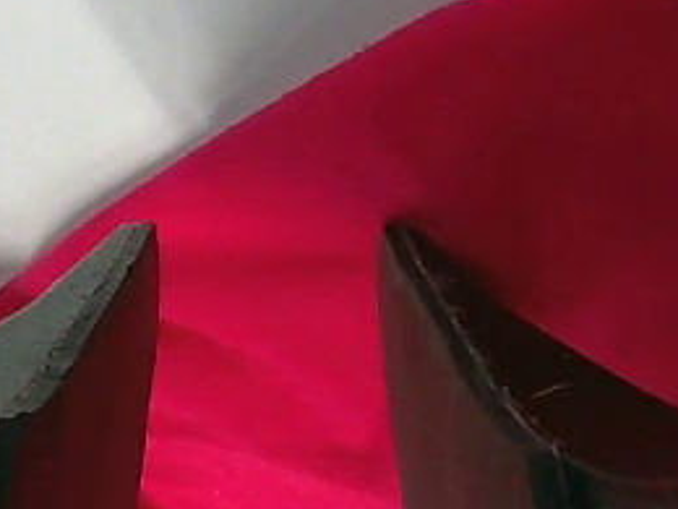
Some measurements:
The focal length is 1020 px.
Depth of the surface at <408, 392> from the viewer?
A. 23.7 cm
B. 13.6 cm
B. 13.6 cm
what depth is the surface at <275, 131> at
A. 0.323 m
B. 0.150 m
B. 0.150 m
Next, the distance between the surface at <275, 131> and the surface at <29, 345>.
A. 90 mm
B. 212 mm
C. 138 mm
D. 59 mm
D. 59 mm
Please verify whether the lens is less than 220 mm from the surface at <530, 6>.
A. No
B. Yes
B. Yes
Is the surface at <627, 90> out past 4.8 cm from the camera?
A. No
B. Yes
B. Yes
